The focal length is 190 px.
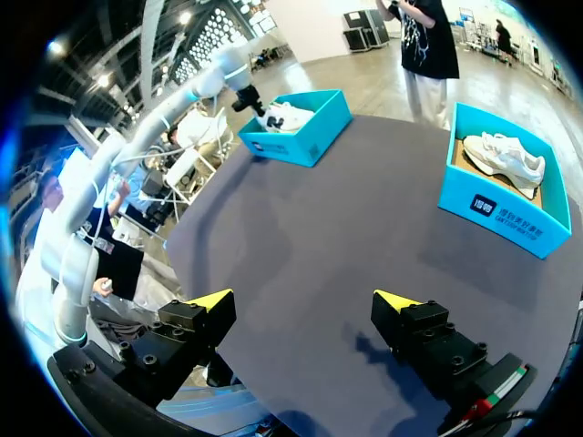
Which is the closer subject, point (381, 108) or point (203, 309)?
point (203, 309)

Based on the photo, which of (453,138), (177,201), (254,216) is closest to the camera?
(453,138)

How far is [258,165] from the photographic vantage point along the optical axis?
772 millimetres

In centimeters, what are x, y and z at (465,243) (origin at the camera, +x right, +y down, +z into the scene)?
(35.7, 4.4, 31.5)

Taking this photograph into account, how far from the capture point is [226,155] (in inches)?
92.60

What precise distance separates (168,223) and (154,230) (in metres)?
0.534

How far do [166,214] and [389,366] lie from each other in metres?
3.811

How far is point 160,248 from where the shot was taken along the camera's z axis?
260.7 cm

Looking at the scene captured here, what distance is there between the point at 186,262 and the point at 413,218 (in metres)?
0.818

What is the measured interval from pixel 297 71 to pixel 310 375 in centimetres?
593.7

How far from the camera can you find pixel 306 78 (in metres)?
3.450

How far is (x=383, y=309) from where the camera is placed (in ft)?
0.316

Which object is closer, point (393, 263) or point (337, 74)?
point (393, 263)

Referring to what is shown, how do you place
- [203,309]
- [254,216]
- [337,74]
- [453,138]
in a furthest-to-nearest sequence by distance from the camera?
[337,74], [254,216], [453,138], [203,309]

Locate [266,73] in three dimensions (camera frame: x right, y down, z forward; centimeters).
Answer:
(-138.6, -551.1, 531.5)

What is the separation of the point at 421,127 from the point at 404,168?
0.752 ft

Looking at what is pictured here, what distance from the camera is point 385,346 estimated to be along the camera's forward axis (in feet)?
0.975

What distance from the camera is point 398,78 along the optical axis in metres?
2.178

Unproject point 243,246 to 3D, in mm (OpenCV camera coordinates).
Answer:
(-191, 70, 580)

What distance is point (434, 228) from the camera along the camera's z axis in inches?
14.41

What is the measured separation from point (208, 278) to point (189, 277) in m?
0.122

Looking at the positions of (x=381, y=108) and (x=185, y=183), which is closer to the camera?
(x=381, y=108)

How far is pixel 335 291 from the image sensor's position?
400 mm
